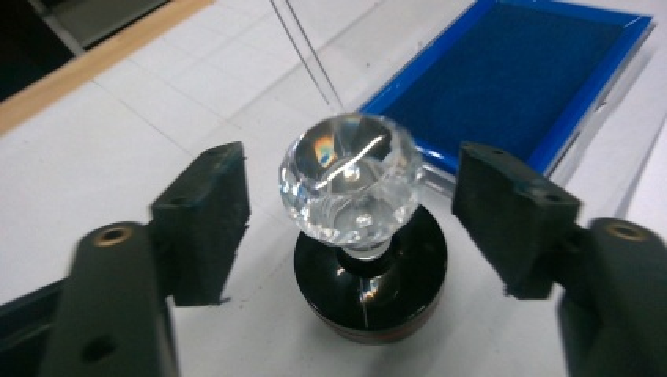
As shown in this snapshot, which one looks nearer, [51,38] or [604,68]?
[604,68]

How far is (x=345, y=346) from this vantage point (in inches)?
4.78

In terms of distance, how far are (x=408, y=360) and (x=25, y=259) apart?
19.1cm

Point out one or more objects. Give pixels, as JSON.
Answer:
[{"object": "clear faceted knob", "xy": [351, 184]}]

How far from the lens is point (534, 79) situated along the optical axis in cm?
16.1

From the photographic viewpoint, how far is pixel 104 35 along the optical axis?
132.6 cm

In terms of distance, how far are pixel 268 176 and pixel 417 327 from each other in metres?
0.10

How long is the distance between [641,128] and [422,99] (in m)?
0.10

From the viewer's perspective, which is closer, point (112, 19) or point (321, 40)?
point (321, 40)

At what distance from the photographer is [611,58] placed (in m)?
0.16

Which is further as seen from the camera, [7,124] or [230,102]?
[7,124]

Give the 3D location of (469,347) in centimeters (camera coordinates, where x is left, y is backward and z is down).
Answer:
(-4.6, -11.4, 5.4)

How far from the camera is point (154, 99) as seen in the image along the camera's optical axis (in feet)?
0.77

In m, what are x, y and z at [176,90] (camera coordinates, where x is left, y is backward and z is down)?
(0.109, -0.236, -0.069)

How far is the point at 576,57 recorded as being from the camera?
16.4 centimetres

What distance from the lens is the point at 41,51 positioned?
1.19m

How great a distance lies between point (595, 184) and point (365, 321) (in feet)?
0.37

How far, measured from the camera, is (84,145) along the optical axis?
0.22 meters
